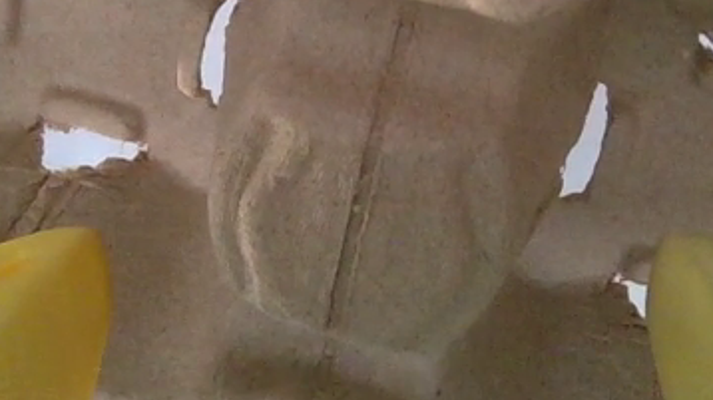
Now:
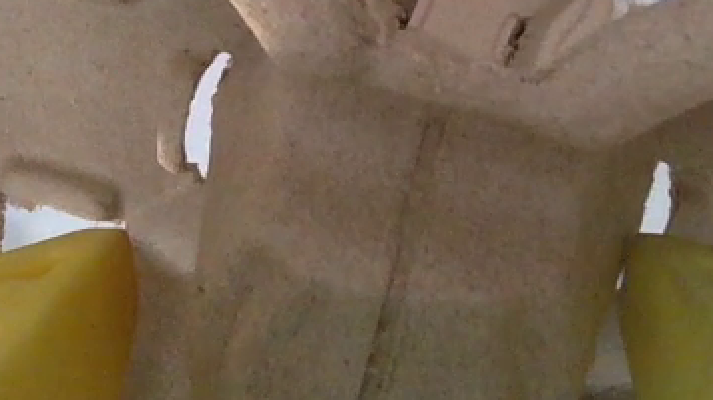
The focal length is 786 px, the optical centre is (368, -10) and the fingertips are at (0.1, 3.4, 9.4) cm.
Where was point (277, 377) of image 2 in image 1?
[282, 218]
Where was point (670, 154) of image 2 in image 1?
[606, 75]
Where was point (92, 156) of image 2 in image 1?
[120, 84]
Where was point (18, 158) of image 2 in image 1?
[56, 87]
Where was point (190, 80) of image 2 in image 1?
[206, 16]
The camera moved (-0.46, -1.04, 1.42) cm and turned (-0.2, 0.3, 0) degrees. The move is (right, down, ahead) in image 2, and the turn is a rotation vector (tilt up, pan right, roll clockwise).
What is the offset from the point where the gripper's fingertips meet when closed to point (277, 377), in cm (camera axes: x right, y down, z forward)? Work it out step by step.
Match in image 1: (282, 218)
Lens distortion: small
Corrected for the turn = (282, 218) rotated by (0.2, -0.3, 0) degrees = (278, 215)
Disparity in y = 215 - 377 = -162 px
Pixels from centre = 215 - (-10) = 225 px
Depth = (focal length × move down - pixels from centre × move ahead) / disparity = (786 × (-1.04) - 225 × 1.42) / (-162) = (-817.44 - 319.5) / (-162) = -1136.94 / (-162) = 7.0 cm
Right of the camera = (x - centre x) × depth / focal length = (277 - 368) × 7.0 / 786 = -0.8 cm
Down from the camera = (y - centre y) × depth / focal length = (377 - (-10)) × 7.0 / 786 = 3.4 cm
From the fingertips = (right, down, depth) - fingertips = (-0.8, 3.4, 7.0) - (0.1, 3.4, 9.4) = (-0.9, 0.0, -2.4) cm
Would the fingertips close on that exact spot? yes
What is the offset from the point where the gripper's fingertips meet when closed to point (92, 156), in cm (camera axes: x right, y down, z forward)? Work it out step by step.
Match in image 1: (120, 84)
Lens distortion: small
Corrected for the turn = (120, 84) rotated by (0.2, -0.3, 0) degrees = (116, 81)
Disparity in y = 81 - 156 = -75 px
Pixels from centre = 81 - (-10) = 91 px
Depth = (focal length × move down - pixels from centre × move ahead) / disparity = (786 × (-1.04) - 91 × 1.42) / (-75) = (-817.44 - 129.22) / (-75) = -946.66 / (-75) = 12.6 cm
Right of the camera = (x - centre x) × depth / focal length = (92 - 368) × 12.6 / 786 = -4.4 cm
Down from the camera = (y - centre y) × depth / focal length = (156 - (-10)) × 12.6 / 786 = 2.7 cm
From the fingertips = (right, down, depth) - fingertips = (-4.4, 2.7, 12.6) - (0.1, 3.4, 9.4) = (-4.5, -0.7, 3.2) cm
Would the fingertips close on that exact spot? no
